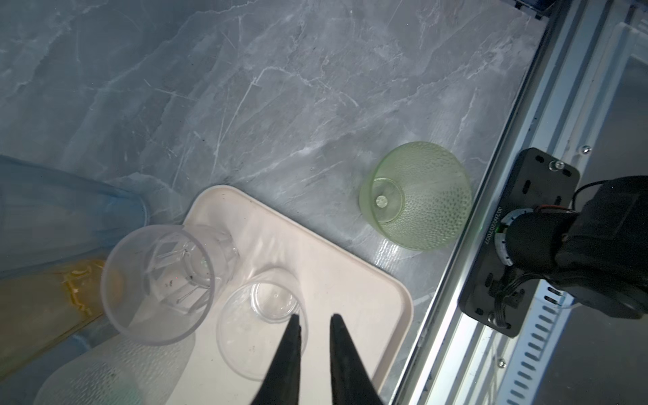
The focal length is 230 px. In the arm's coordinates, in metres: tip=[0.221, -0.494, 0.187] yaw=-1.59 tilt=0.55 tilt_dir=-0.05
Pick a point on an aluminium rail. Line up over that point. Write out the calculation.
Aluminium rail: pixel (467, 252)
Where the gripper would land: (311, 259)
Error right in the image ~ 0.186 m
Error up in the image ~ 0.005 m
Image right, in the arm's axes = (cos(yaw), sin(yaw)) = (cos(-1.59), sin(-1.59)) = (-0.019, -1.000)
Image up, in the arm's axes = (-sin(yaw), cos(yaw)) = (1.000, -0.019)
Move = error right * image right + error up * image up = 0.186 * (-0.019, -1.000) + 0.005 * (1.000, -0.019) = (0.001, -0.186) m
Goal = tip + move = (0.221, -0.494) + (0.001, -0.186) = (0.222, -0.680) m
Length of the move = sqrt(0.001**2 + (-0.186)**2) = 0.186 m
Lined up already (within 0.02 m)? 0.186 >= 0.02, so no
